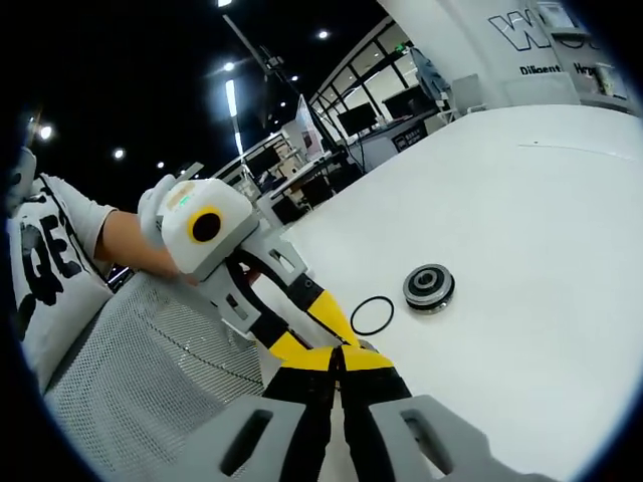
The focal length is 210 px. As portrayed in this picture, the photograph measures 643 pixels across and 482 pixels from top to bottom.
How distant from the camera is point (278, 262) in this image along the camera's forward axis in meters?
0.16

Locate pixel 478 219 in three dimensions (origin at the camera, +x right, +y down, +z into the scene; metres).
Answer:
(0.169, -0.031, 0.201)

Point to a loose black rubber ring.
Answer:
[372, 314]

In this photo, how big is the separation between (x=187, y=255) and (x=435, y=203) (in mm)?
307

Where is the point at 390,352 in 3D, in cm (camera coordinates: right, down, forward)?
(4.5, 8.2, 14.4)

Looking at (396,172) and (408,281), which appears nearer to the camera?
(408,281)

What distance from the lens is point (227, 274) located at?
0.16 m

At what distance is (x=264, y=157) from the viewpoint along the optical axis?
131.52 inches

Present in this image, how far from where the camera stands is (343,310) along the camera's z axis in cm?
21.4

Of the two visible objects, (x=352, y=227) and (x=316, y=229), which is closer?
(x=352, y=227)

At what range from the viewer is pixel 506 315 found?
106 millimetres

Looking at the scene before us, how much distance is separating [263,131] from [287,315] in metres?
5.58

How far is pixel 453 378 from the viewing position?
99 mm

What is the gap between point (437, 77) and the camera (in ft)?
4.98

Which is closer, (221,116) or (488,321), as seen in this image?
(488,321)

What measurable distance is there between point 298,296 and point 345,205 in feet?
1.24

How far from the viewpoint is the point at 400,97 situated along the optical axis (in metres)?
2.58

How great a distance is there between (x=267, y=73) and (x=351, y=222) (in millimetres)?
482
